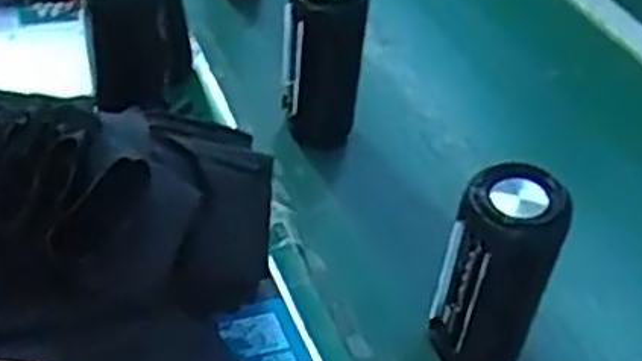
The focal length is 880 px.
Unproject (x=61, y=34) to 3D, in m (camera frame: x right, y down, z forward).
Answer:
(-0.246, -0.139, 0.832)

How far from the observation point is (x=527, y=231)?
0.502 meters

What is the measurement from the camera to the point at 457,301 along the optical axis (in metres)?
0.559

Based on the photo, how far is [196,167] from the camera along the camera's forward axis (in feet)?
1.580

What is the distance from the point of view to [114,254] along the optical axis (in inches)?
17.75

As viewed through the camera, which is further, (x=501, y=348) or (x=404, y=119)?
(x=404, y=119)

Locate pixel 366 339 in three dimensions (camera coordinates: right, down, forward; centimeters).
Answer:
(3.0, 10.6, 59.4)

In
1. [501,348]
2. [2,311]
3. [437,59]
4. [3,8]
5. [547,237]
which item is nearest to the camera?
[2,311]

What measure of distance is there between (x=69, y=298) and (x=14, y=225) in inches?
1.88

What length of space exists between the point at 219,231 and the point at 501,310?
184 mm

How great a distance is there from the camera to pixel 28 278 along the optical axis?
1.452 ft

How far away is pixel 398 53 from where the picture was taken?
2.907 ft

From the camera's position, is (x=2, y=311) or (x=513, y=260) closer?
(x=2, y=311)

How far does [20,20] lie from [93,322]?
442 millimetres

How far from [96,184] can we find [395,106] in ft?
1.388

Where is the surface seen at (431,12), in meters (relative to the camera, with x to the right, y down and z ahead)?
(0.124, -0.187, 0.990)

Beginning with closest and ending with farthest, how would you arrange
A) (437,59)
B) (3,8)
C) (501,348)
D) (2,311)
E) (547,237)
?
(2,311) → (547,237) → (501,348) → (3,8) → (437,59)

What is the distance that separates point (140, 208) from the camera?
45.2 cm

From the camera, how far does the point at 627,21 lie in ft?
3.349

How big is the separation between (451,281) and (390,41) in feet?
1.314

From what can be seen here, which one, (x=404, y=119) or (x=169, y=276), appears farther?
(x=404, y=119)

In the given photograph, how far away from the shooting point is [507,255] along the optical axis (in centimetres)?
51.2

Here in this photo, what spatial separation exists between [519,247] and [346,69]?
0.270 meters
